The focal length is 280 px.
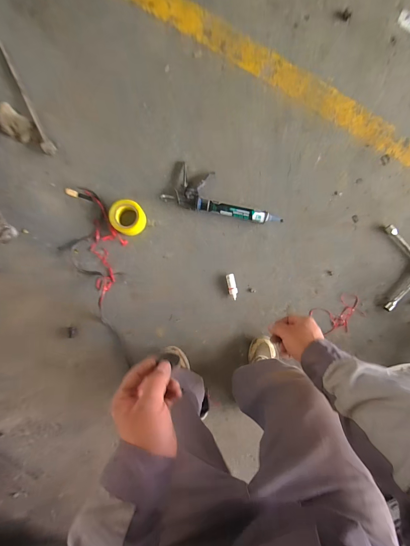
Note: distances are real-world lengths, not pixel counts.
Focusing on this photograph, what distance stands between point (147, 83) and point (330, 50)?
2.251ft

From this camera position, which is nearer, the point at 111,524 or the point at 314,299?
the point at 111,524

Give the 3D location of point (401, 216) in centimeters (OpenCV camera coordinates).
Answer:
(72.5, -20.2, 101.6)

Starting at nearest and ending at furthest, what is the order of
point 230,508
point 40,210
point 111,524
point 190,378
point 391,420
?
point 111,524 < point 391,420 < point 230,508 < point 190,378 < point 40,210

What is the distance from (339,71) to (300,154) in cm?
33.9

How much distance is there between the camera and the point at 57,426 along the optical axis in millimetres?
1018

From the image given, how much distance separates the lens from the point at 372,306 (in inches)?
39.29

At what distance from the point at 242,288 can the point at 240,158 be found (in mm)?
482

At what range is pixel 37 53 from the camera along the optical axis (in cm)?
115.7

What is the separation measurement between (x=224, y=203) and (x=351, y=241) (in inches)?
19.39

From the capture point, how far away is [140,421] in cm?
29.8

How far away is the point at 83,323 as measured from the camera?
3.431 feet

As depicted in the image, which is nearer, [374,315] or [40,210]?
[374,315]

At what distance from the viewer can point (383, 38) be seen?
112.7 centimetres

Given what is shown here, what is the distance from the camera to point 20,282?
1087 mm

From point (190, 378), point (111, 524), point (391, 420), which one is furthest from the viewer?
point (190, 378)

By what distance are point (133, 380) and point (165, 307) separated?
0.700 meters

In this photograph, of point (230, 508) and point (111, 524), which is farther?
point (230, 508)

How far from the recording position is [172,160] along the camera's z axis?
111.4cm

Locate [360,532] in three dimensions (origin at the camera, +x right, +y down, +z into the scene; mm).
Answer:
(189, 316, 293)

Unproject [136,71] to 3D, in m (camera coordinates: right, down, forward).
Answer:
(-0.237, -0.714, 1.154)

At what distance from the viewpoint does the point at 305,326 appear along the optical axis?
44.1 centimetres

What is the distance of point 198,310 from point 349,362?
0.716 m
